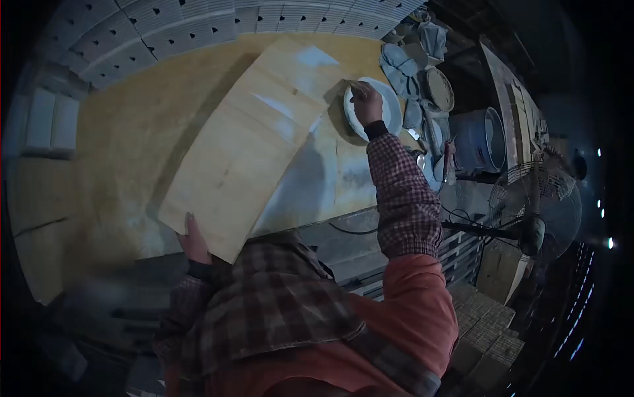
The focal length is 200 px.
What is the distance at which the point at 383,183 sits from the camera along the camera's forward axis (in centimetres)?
35.5

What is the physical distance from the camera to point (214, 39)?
400mm

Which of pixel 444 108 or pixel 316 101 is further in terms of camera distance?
pixel 444 108

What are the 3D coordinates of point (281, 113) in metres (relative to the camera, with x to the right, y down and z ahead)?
(-0.055, -0.152, 0.375)

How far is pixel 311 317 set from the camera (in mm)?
210

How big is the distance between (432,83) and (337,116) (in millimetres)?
428

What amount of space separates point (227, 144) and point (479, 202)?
7.872 ft

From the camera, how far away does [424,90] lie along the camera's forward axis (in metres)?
0.62

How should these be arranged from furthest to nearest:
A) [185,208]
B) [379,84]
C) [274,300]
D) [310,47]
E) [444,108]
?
[444,108]
[379,84]
[310,47]
[185,208]
[274,300]

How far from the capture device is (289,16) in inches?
16.09

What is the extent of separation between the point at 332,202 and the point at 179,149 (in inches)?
17.46

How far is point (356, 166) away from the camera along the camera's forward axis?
1.891 feet

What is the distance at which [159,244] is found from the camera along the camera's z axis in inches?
17.32

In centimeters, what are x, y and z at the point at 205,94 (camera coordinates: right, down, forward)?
(-27.8, -25.9, 45.0)

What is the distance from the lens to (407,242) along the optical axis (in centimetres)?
27.5

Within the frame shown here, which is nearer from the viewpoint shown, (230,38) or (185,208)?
(185,208)

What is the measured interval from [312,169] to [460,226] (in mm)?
1406

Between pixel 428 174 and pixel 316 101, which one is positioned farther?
pixel 428 174

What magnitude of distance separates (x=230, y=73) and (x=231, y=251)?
455 millimetres

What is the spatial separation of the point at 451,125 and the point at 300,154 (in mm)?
785

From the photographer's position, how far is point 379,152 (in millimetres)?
361

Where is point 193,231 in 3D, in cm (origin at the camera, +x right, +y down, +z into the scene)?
(-22.5, 7.8, 34.5)

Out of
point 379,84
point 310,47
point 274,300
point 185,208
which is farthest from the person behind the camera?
point 379,84
